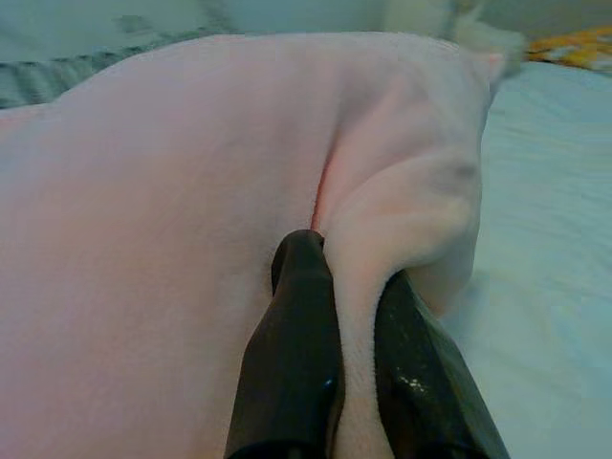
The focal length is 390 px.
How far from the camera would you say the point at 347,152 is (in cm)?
11.5

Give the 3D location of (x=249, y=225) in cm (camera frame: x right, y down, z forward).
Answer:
(-1.4, 0.0, 9.7)

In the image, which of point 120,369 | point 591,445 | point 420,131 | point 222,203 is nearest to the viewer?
point 120,369

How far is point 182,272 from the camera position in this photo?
8.3 cm

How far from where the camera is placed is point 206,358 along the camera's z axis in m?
0.073

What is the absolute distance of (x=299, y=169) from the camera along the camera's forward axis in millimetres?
110

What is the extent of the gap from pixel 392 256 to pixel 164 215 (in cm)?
5.1

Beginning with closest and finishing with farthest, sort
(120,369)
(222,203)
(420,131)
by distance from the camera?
1. (120,369)
2. (222,203)
3. (420,131)

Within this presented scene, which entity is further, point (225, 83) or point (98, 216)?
point (225, 83)

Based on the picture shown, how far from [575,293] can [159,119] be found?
42.0 centimetres

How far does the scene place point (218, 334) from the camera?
7.7cm

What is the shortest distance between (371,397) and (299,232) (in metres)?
0.039

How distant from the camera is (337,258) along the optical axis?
75 mm

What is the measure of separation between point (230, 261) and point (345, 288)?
0.110ft

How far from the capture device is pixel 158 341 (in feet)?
0.239

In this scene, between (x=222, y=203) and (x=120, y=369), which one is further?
(x=222, y=203)

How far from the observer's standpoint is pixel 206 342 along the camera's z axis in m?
0.075

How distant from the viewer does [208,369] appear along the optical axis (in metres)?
0.071

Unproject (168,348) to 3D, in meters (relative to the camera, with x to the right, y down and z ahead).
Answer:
(-0.025, 0.023, 0.073)

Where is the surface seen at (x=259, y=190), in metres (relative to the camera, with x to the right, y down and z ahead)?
(-0.012, -0.009, 0.102)

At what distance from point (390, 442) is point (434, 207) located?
2.32 inches

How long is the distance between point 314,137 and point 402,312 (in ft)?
0.223
